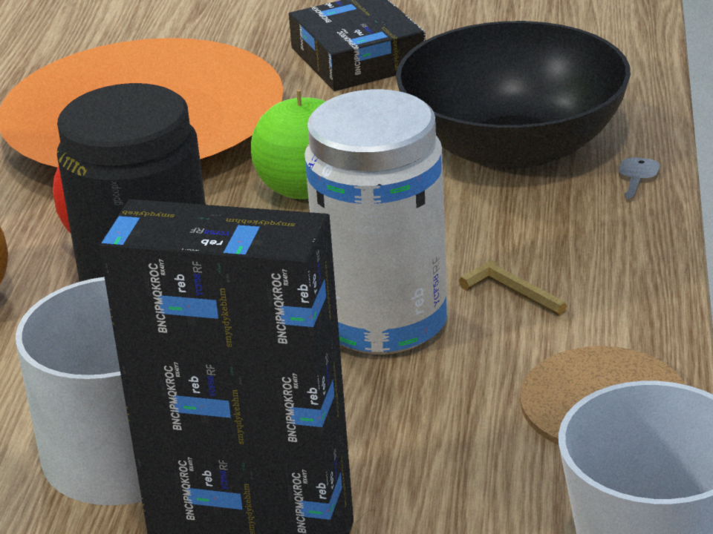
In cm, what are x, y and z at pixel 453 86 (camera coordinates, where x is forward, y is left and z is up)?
(114.7, -6.5, 12.1)

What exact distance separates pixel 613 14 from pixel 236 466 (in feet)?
2.06

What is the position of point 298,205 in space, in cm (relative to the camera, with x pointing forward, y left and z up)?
(106.9, 3.6, 3.8)

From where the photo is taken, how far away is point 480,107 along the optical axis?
1148mm

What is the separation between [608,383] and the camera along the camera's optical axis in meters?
0.89

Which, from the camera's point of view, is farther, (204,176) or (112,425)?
(204,176)

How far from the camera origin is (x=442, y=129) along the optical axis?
41.45 inches

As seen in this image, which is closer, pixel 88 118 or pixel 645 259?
pixel 88 118

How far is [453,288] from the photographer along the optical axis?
98.3 centimetres

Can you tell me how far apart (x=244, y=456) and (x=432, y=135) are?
212 millimetres

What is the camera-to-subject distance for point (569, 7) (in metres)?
1.29

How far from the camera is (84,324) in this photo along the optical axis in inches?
34.59

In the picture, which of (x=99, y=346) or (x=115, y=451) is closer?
(x=115, y=451)

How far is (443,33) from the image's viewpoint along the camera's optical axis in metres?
1.14

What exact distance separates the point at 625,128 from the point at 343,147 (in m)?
0.32

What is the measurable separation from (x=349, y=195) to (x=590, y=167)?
0.26 metres

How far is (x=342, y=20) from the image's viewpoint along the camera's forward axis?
1.22 m
